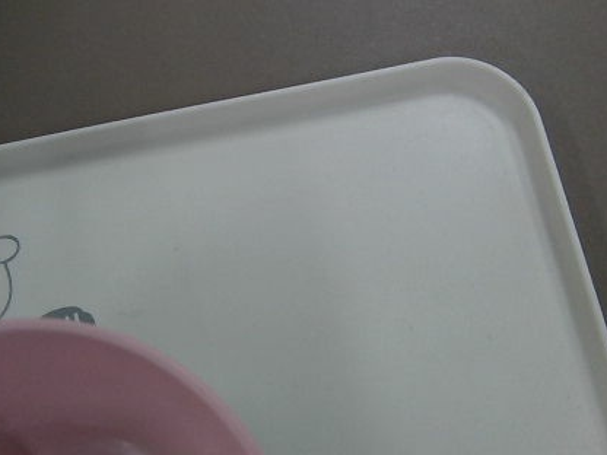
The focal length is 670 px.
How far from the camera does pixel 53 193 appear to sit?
27.9 cm

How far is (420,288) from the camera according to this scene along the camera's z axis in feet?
0.87

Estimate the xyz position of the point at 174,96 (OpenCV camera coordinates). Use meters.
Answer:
(-0.056, -0.057, 0.292)

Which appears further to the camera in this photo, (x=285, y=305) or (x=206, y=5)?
(x=206, y=5)

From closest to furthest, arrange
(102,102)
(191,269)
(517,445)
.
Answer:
(517,445) < (191,269) < (102,102)

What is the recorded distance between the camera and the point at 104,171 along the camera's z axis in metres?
0.28

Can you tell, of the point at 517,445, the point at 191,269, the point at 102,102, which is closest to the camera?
the point at 517,445

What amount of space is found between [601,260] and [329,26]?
0.15 metres

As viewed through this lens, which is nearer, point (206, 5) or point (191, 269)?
point (191, 269)

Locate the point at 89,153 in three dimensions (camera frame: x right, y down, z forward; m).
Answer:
(-0.091, -0.032, 0.282)

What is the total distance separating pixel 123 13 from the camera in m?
0.30

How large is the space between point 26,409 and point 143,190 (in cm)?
10.7

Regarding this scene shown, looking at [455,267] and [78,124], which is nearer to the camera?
[455,267]

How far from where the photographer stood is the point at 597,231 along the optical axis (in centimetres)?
27.3

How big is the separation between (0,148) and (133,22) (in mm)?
82

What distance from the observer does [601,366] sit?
0.25 metres

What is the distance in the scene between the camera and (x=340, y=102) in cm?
28.6

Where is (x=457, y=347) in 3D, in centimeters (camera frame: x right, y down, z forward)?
(5.8, 4.5, 26.0)

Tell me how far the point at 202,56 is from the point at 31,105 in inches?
3.11

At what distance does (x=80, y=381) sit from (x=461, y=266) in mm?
149

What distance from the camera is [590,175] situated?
0.917 feet

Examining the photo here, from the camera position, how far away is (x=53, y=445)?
0.21 meters

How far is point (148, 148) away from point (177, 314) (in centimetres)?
7.3
